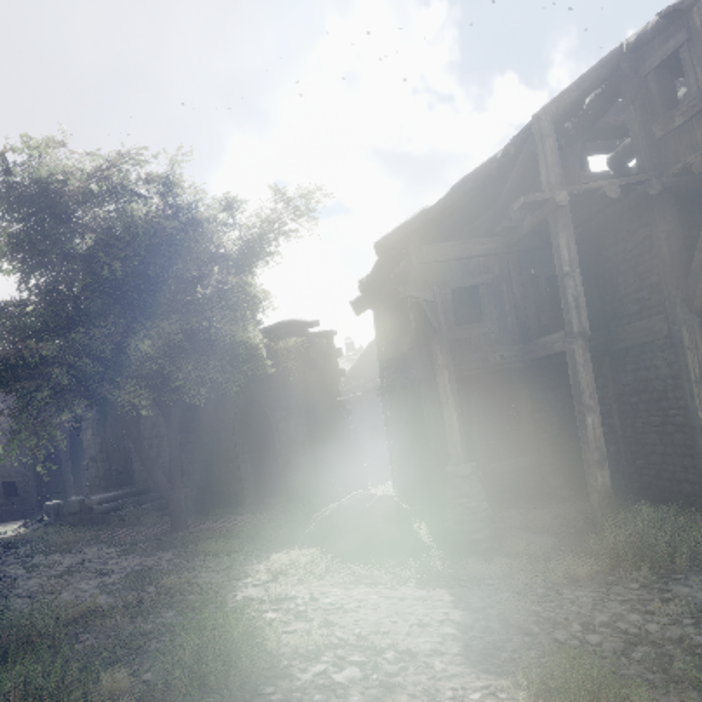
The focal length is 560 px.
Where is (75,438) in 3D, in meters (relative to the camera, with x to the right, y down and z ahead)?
(-18.74, 6.13, 37.86)

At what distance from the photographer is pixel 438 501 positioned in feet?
41.6

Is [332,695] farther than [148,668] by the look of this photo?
No

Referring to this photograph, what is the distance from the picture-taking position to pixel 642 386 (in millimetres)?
12441

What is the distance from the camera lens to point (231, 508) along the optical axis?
1975 cm

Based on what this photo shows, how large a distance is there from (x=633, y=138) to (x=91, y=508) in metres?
20.6

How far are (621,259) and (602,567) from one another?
25.0 feet

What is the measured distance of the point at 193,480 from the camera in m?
21.6

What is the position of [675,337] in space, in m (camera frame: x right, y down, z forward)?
(6.56, -0.22, 11.18)

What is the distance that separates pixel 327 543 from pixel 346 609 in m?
3.29

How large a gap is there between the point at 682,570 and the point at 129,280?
13449 millimetres

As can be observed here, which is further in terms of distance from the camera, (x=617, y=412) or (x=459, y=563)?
(x=617, y=412)

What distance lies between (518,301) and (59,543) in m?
13.9

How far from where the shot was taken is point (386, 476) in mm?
30071

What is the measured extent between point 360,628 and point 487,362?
7558 mm

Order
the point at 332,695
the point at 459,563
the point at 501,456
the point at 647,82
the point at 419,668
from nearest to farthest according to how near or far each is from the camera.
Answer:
the point at 332,695 → the point at 419,668 → the point at 459,563 → the point at 647,82 → the point at 501,456

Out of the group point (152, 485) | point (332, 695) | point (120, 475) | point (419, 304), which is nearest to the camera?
point (332, 695)

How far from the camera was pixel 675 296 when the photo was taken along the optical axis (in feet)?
36.7

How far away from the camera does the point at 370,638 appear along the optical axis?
21.1ft

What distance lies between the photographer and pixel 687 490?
11318 mm

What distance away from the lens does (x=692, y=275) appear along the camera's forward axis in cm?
1080

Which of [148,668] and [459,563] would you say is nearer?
[148,668]

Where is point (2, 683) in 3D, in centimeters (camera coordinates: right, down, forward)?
(-300, 288, 463)
